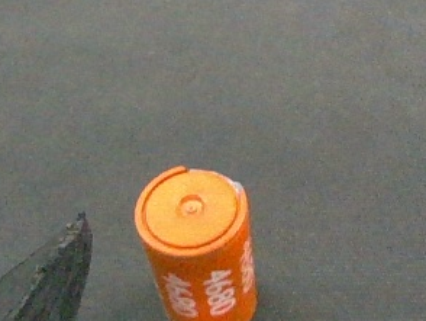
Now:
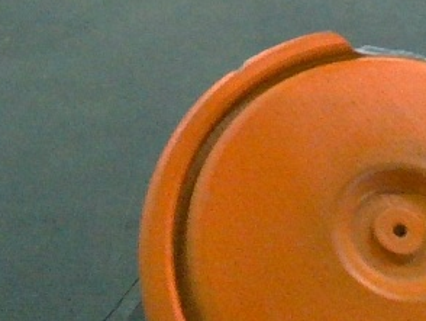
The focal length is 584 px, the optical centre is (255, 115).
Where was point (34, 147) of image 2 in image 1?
[70, 163]
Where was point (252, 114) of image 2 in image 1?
moved
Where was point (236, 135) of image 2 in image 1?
moved
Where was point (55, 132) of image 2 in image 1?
[96, 137]
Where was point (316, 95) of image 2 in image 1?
out of view
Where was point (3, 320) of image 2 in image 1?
out of view
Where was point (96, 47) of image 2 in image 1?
out of view
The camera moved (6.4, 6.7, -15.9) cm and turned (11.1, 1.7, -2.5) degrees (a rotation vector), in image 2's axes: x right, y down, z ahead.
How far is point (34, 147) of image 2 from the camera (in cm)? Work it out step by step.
Same point in image 1: (70, 163)
Lens distortion: small
Corrected for the turn = (70, 163) rotated by (-11.1, -1.7, 2.5) degrees = (39, 272)
Disparity in y = 272 − 147 = 125 px
Pixels from centre = 272 − 115 = 157 px
Depth = (focal length × move down − pixels from centre × move ahead) ÷ disparity = (584 × 6.7 − 157 × (-15.9)) ÷ 125 = (3912.8 − (-2496.3)) ÷ 125 = 6409.1 ÷ 125 = 51.3 cm
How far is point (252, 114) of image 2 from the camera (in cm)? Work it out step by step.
Same point in image 1: it moved, so can't triangulate
Depth ≈ 7.0 cm
